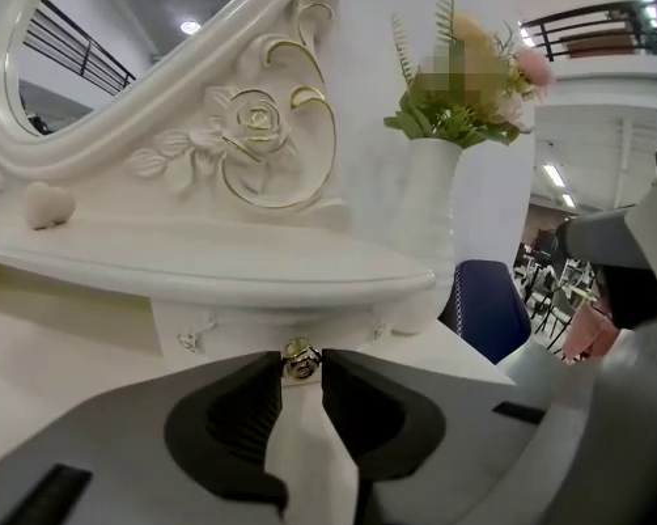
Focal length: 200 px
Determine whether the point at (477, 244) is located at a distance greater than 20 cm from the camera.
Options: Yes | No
Yes
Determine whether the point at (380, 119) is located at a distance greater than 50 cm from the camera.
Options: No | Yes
No
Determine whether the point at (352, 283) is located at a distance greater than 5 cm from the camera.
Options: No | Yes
Yes
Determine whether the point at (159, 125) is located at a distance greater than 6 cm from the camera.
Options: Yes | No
Yes
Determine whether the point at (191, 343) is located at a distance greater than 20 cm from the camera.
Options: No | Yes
No
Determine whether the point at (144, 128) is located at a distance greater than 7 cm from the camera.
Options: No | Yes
Yes
